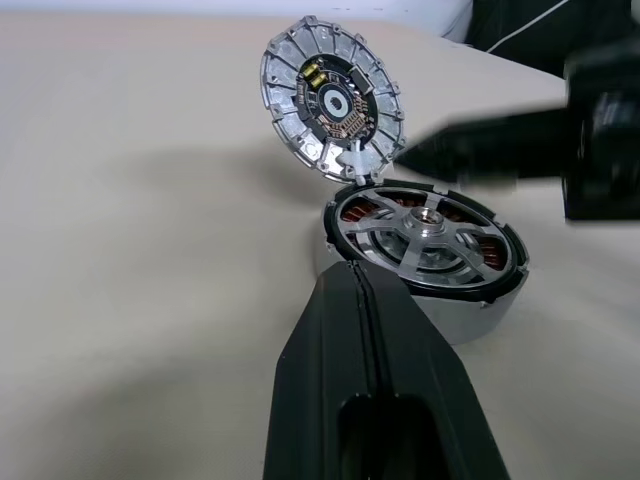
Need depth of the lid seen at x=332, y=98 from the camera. 21.2 cm
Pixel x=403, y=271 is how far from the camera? 15.9 cm
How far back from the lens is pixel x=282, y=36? 19.6 cm
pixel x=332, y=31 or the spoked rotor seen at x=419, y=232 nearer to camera The spoked rotor seen at x=419, y=232
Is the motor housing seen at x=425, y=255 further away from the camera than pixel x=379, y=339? Yes
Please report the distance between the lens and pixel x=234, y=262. 18.3 cm
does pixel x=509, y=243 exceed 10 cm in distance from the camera Yes
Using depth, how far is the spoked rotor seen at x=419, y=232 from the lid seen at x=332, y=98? 9.1 cm
